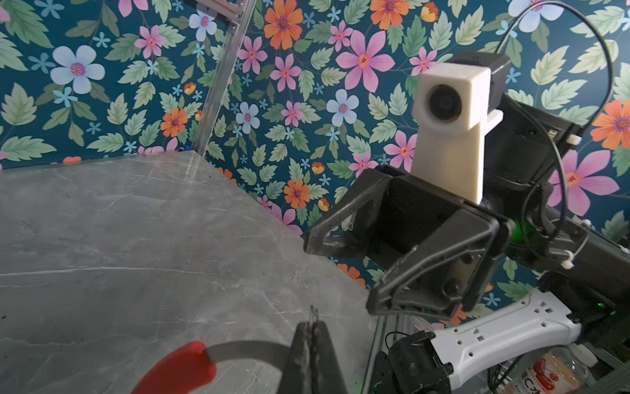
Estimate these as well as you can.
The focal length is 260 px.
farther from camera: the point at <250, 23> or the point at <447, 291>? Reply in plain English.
Seen from the camera, of the point at <250, 23> and the point at <447, 291> the further one is the point at <250, 23>.
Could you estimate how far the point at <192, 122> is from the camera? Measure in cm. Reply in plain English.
The z-distance from the camera to the point at <192, 122> is 80.9 centimetres.
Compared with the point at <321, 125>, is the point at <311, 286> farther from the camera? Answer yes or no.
No.
